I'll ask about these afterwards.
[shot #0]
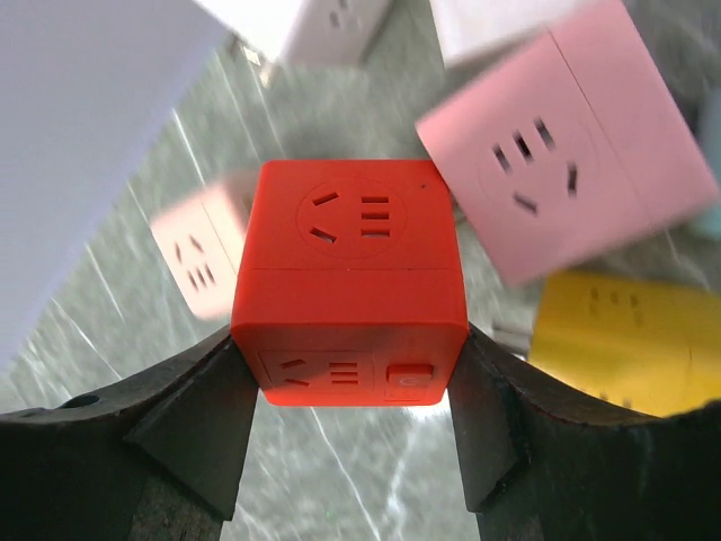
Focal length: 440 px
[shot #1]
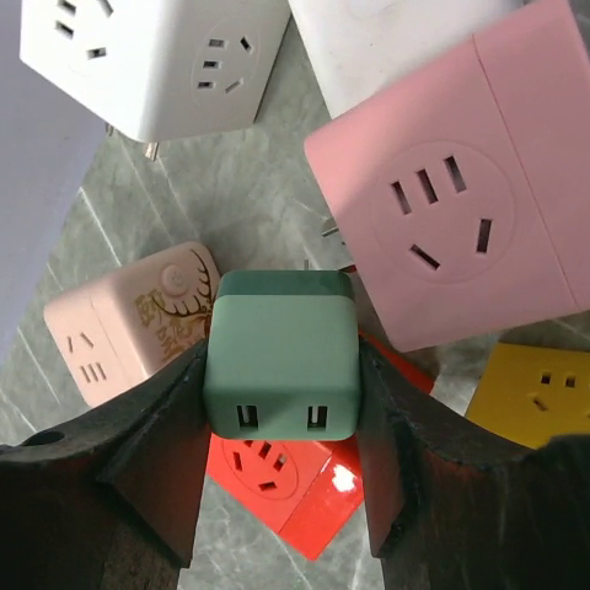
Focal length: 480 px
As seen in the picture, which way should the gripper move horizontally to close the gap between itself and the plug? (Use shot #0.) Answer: Right
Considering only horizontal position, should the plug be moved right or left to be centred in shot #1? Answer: Right
